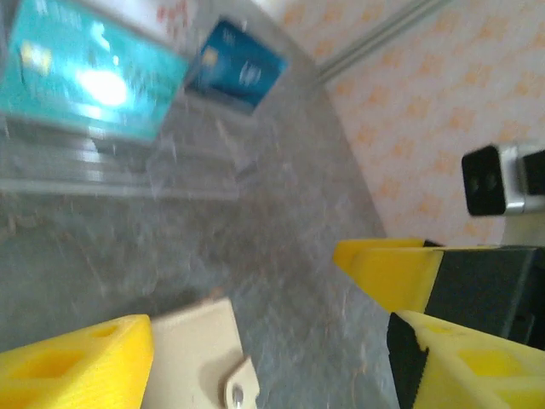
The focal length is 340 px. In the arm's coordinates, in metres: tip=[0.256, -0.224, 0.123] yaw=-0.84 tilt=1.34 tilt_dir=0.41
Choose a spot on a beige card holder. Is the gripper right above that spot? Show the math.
Beige card holder: at (201, 370)
Where the gripper would land: (67, 389)
Error right in the picture ≈ 0.053 m
Error up in the picture ≈ 0.016 m
Picture right, in the arm's axes = (cos(yaw), sin(yaw)) = (cos(-0.84), sin(-0.84)) = (0.667, -0.745)
Picture up, in the arm's axes = (-sin(yaw), cos(yaw)) = (0.745, 0.667)
Move = error right * picture right + error up * picture up = 0.053 * (0.667, -0.745) + 0.016 * (0.745, 0.667) = (0.047, -0.029) m
Goal = tip + move = (0.256, -0.224) + (0.047, -0.029) = (0.303, -0.253) m
Distance to move = sqrt(0.047^2 + (-0.029)^2) = 0.055 m
Lined up (within 0.02 m)? 0.055 >= 0.02, so no
